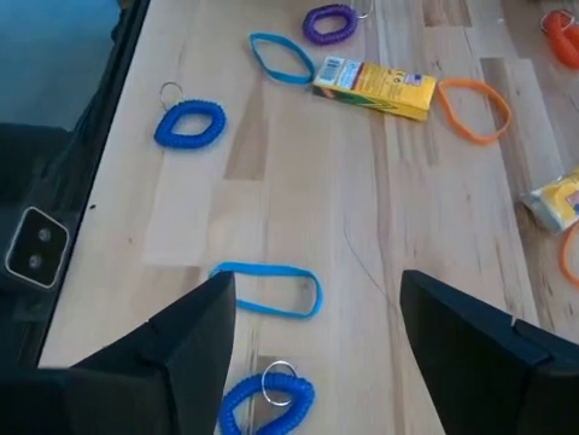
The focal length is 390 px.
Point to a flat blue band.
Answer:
(265, 290)

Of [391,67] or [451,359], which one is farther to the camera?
[391,67]

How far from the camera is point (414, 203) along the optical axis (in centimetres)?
28.6

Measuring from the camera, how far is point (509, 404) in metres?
0.063

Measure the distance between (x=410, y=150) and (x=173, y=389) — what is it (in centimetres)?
28.1

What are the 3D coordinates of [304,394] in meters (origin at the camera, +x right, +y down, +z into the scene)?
(0.009, 0.102, 0.225)

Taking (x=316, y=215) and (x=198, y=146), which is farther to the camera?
(x=198, y=146)

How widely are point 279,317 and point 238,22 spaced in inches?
11.20

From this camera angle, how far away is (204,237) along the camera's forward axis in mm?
280

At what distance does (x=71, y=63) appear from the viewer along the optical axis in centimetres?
150.5

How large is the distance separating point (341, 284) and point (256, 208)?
0.083 meters

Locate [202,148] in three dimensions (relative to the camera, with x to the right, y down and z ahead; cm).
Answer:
(-7.0, -5.6, 31.4)

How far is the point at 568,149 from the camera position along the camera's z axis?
0.301m

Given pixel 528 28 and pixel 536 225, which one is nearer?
pixel 536 225

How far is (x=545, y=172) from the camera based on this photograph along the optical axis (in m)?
0.293

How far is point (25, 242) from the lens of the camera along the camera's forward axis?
234 millimetres

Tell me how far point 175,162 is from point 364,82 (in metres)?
0.166

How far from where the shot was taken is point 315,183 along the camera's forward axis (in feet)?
0.971
